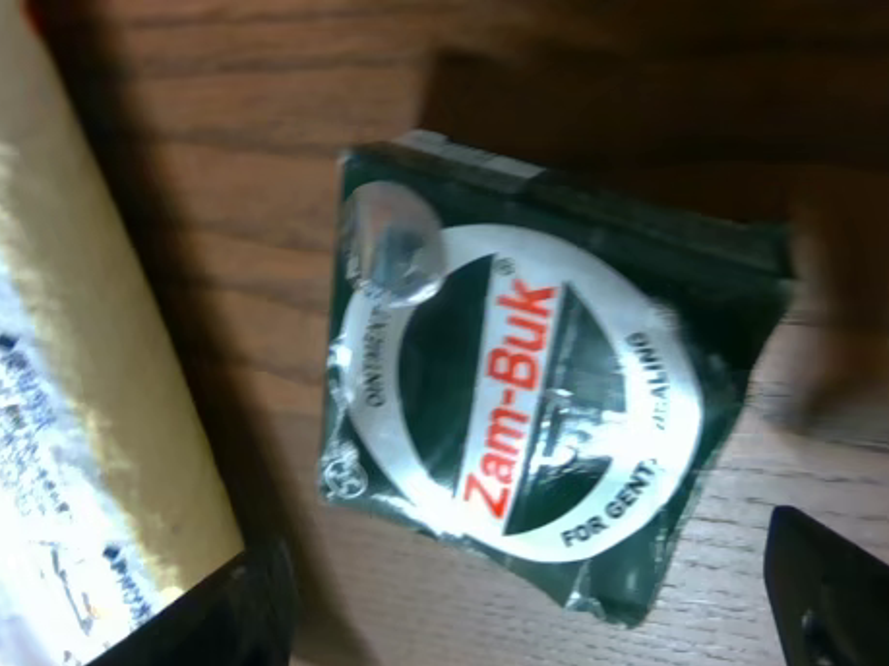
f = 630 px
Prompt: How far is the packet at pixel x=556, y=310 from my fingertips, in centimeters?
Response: 4.3

